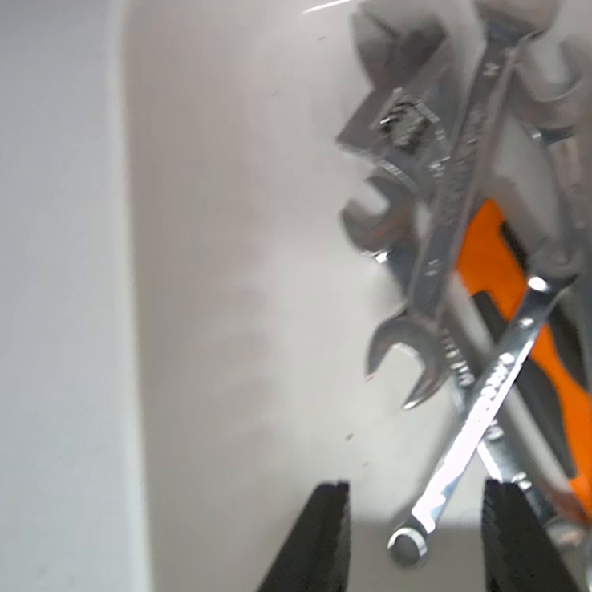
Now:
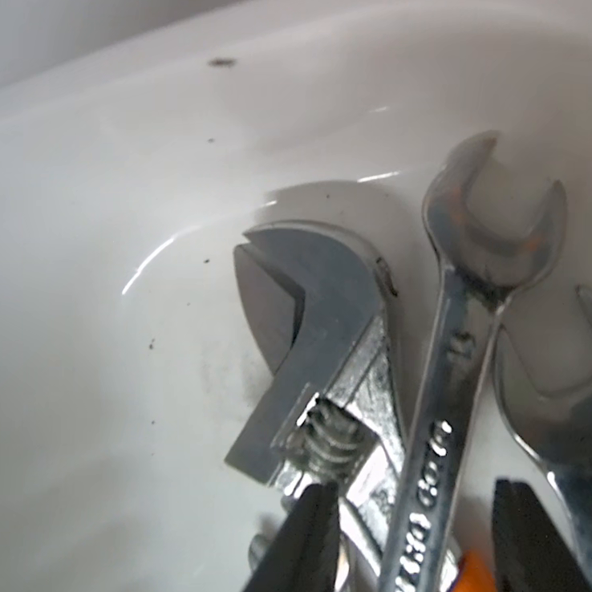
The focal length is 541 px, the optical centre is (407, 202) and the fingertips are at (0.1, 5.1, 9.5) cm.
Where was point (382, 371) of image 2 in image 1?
[442, 84]
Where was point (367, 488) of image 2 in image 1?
[428, 155]
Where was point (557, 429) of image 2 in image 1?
[541, 116]
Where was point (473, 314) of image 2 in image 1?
[495, 48]
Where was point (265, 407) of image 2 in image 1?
[367, 105]
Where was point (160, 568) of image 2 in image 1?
[265, 241]
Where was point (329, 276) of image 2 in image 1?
[416, 24]
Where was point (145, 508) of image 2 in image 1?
[261, 201]
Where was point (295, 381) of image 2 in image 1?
[388, 87]
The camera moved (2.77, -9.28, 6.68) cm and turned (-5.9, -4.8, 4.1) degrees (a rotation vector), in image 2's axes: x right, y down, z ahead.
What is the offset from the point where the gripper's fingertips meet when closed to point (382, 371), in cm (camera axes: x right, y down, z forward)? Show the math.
Match in image 1: (442, 84)
Lens distortion: small
With the camera's turn undone = (442, 84) rotated by (5.9, 4.8, -4.1) degrees = (479, 19)
Disparity in y = 19 - 371 = -352 px
Pixels from centre = 19 - 202 = -183 px
Depth = (focal length · move down - pixels from centre · move ahead) / disparity = (541 · (-9.28) - (-183) · 6.68) / (-352) = (-5020.48 - (-1222.44)) / (-352) = -3798.04 / (-352) = 10.8 cm
Right of the camera ≈ -0.5 cm
Down from the camera ≈ 3.1 cm
Offset = (right, down, depth) - fingertips = (-0.5, 3.1, 10.8) - (0.1, 5.1, 9.5) = (-0.6, -2.0, 1.3) cm
Between the fingers? no
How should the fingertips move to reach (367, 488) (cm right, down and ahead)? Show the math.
Match in image 1: (428, 155)
Lens distortion: small
With the camera's turn undone = (428, 155) rotated by (5.9, 4.8, -4.1) degrees = (469, 95)
Disparity in y = 95 - 488 = -393 px
Pixels from centre = 95 - 202 = -107 px
Depth = (focal length · move down - pixels from centre · move ahead) / disparity = (541 · (-9.28) - (-107) · 6.68) / (-393) = (-5020.48 - (-714.76)) / (-393) = -4305.72 / (-393) = 11.0 cm
Right of the camera ≈ -0.8 cm
Down from the camera ≈ 5.4 cm
Offset = (right, down, depth) - fingertips = (-0.8, 5.4, 11.0) - (0.1, 5.1, 9.5) = (-0.9, 0.3, 1.5) cm
Between the fingers? maybe
